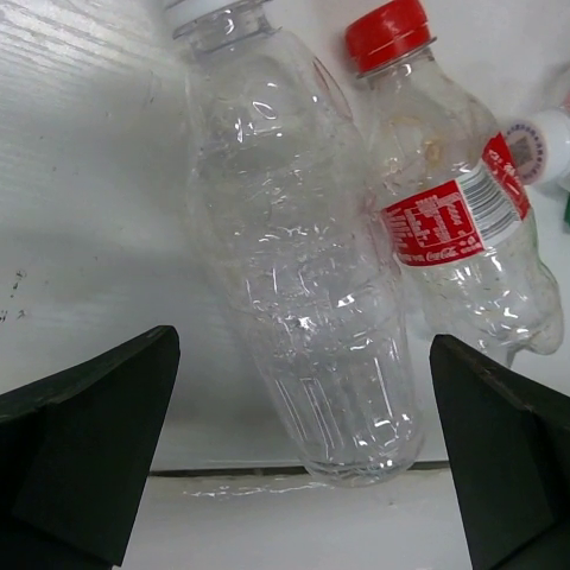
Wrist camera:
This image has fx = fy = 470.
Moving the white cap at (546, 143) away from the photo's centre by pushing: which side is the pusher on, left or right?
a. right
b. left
b
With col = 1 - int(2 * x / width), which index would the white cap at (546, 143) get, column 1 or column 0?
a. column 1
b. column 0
b
